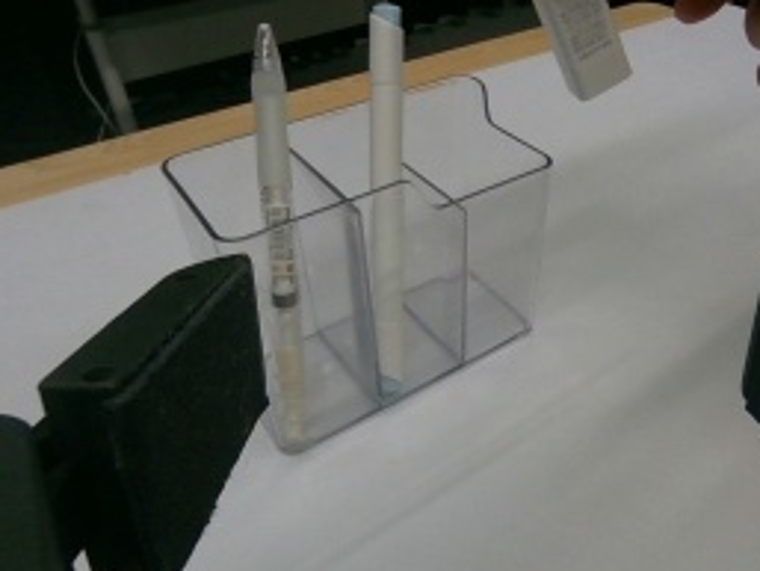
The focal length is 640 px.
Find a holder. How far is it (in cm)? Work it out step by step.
Location: (468, 241)
Endpoints: (332, 112), (443, 374)
Span in the image = sqrt((443 - 332)^2 + (374 - 112)^2) = 285 px
Real span: about 11.3 cm
Depth = focal length * real span / span in the image = 640 * 11.3 / 285 = 25.4 cm
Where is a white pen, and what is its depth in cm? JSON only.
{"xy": [267, 90], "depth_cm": 21.9}
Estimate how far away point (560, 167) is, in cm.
41.6
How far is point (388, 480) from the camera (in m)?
0.240
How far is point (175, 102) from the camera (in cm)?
205.0
